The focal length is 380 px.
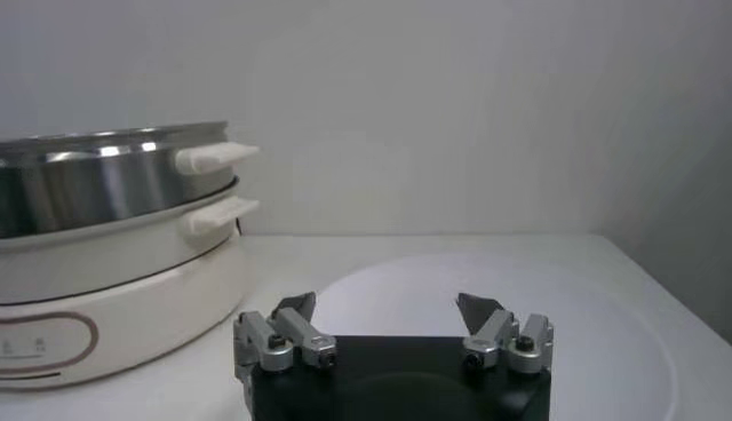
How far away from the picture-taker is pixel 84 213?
11.64 inches

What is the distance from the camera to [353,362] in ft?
0.494

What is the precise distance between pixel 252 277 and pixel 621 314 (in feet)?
1.444

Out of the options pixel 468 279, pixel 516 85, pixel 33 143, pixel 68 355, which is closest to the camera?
pixel 33 143

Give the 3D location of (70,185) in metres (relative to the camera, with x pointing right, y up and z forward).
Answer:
(-0.235, 0.020, 0.290)

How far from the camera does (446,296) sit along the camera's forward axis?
42.8 cm

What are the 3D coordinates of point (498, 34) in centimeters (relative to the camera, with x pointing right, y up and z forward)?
(18.3, 25.4, 53.4)

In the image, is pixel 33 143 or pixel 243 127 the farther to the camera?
pixel 243 127

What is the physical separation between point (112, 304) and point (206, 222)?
10.1cm

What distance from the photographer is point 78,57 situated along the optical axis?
0.707 m

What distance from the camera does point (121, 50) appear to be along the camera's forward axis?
0.684m

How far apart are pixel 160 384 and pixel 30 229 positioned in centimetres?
16.4

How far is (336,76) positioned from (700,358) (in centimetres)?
56.2

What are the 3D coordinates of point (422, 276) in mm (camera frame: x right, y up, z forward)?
(63, -78, 454)

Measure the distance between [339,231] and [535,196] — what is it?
335 millimetres

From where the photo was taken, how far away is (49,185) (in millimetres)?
285

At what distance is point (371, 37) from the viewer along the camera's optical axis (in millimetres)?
578

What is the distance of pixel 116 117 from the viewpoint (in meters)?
0.726

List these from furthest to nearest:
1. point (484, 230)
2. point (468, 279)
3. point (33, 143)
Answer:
1. point (484, 230)
2. point (468, 279)
3. point (33, 143)

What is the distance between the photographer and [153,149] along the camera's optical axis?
1.073 ft

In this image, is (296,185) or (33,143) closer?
(33,143)

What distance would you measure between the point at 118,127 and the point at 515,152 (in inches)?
29.10
